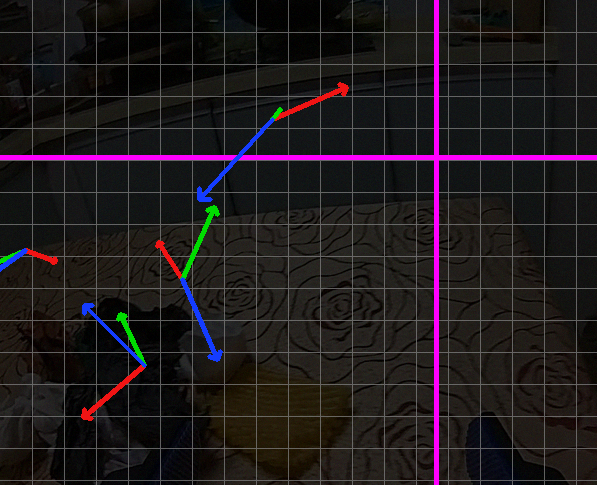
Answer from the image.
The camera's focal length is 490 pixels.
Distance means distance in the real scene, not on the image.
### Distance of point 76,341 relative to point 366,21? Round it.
53 inches

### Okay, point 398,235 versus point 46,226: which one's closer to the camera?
Point 398,235

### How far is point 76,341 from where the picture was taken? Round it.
12 inches

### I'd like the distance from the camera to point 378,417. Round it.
11 inches

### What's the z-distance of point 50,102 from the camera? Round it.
48 inches

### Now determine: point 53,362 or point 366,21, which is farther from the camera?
Point 366,21

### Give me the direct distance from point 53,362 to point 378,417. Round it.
9 inches

